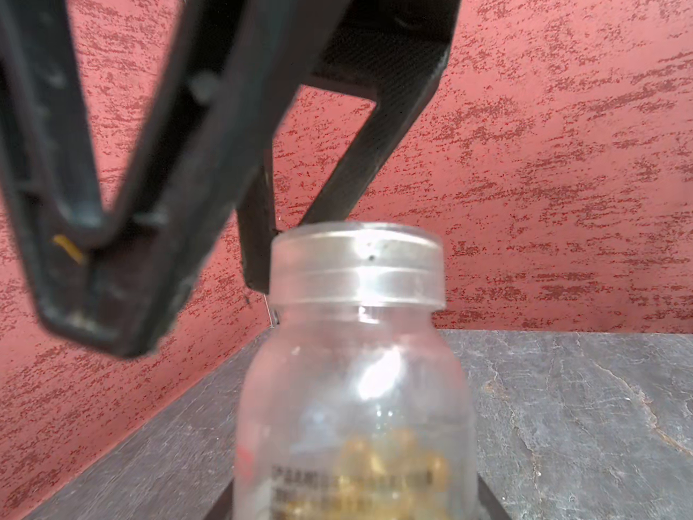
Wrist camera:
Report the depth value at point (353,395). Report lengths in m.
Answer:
Measured from the camera, point (353,395) is 0.059 meters away.
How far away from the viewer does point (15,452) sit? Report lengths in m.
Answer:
Point (15,452) is at a depth of 0.406 meters.
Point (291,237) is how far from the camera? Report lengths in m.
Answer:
From the lens, point (291,237) is about 0.073 meters away.
